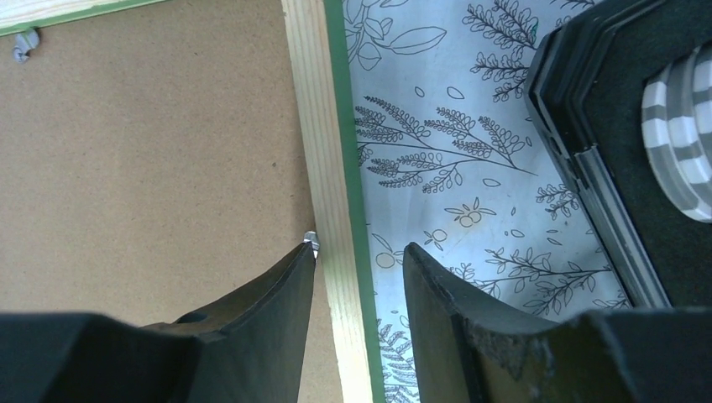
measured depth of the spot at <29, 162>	7.4 inches.
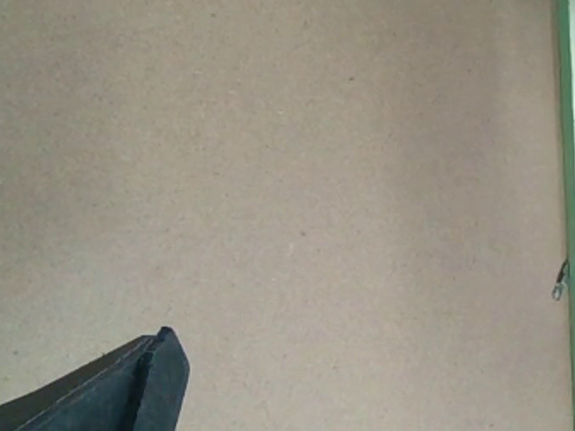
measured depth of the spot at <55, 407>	4.1 inches.
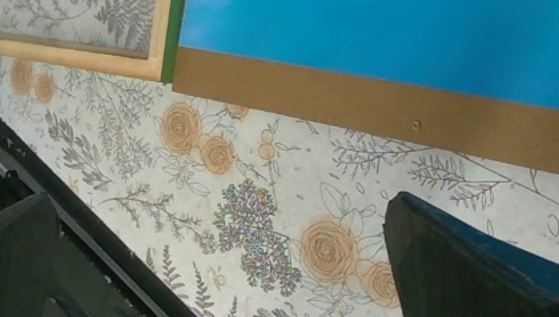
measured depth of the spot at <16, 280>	4.6 inches.
